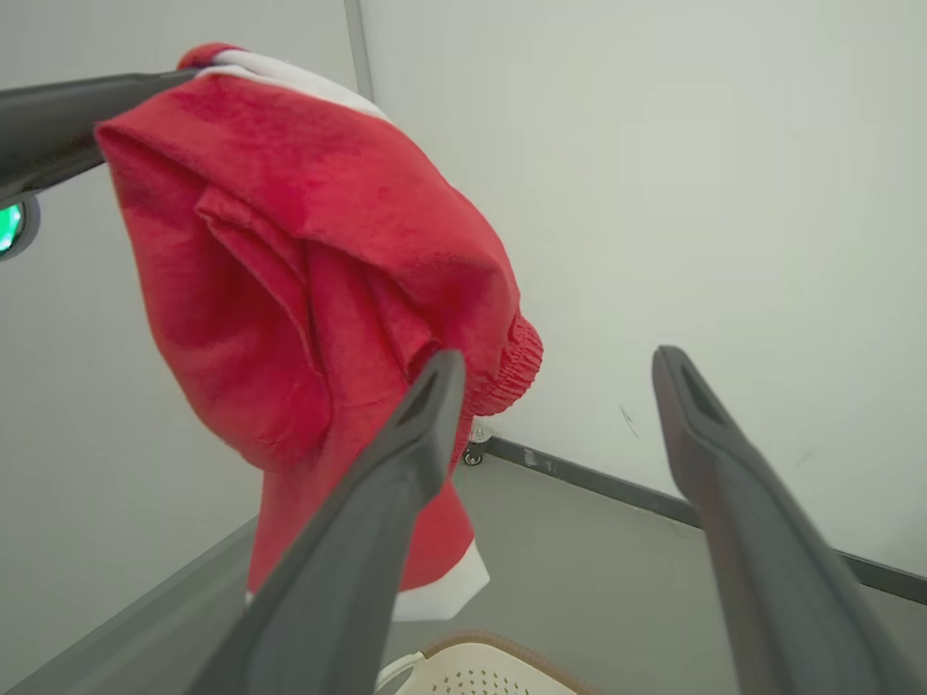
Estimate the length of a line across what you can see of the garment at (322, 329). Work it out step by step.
Physical size ≈ 10.4 cm
Endpoints: (179, 383), (508, 260)
Size in pixels = √((508 - 179)² + (383 - 260)²) = 351 px
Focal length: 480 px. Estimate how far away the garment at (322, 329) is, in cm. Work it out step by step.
Distance = focal length × physical size / size in pixels = 480 × 10.4 / 351 = 14.2 cm
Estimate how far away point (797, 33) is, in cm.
48.0
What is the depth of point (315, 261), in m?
0.141
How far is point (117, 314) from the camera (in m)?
0.563
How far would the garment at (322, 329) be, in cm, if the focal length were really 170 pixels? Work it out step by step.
Distance = focal length × physical size / size in pixels = 170 × 10.4 / 351 = 5.0 cm
